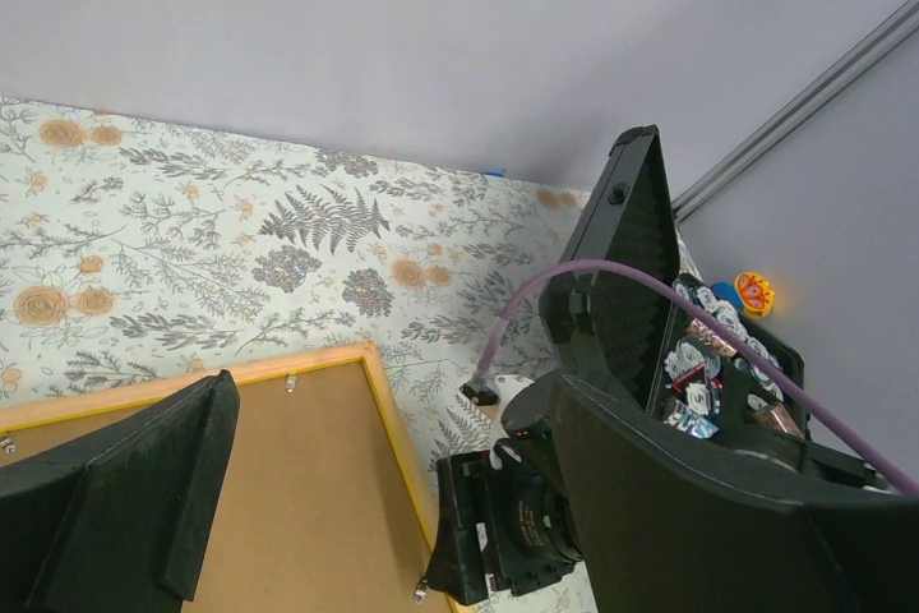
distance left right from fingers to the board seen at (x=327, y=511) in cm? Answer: Left 5.9 cm.
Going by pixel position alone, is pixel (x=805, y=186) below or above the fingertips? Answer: Above.
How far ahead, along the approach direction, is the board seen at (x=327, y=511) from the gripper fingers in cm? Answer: 8.8 cm.
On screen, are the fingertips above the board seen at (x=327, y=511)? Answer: Yes.
